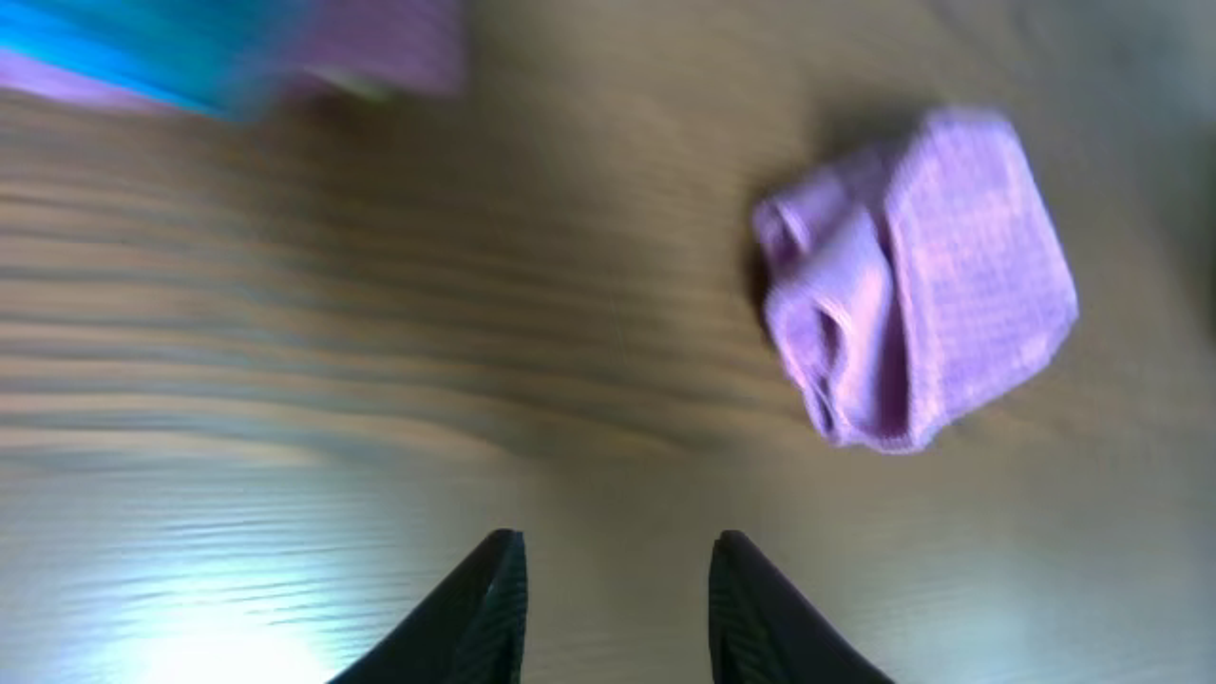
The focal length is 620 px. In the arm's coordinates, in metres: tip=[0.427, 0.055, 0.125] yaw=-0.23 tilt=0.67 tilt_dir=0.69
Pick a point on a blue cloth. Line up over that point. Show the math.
Blue cloth: pixel (179, 50)
Where the gripper would land: (444, 457)
Offset right in the image ~ -0.073 m
Offset up in the image ~ 0.103 m
Image right, in the arm's axes = (cos(yaw), sin(yaw)) = (cos(-0.23), sin(-0.23)) = (0.974, -0.228)
Image up, in the arm's axes = (-sin(yaw), cos(yaw)) = (0.228, 0.974)
Move = offset right * image right + offset up * image up = -0.073 * (0.974, -0.228) + 0.103 * (0.228, 0.974) = (-0.048, 0.117) m
Target = tip + move = (0.427, 0.055) + (-0.048, 0.117) = (0.379, 0.172) m
Length of the move = sqrt((-0.048)**2 + 0.117**2) = 0.126 m
Lined up before the move (within 0.02 m)? 0.126 >= 0.02, so no
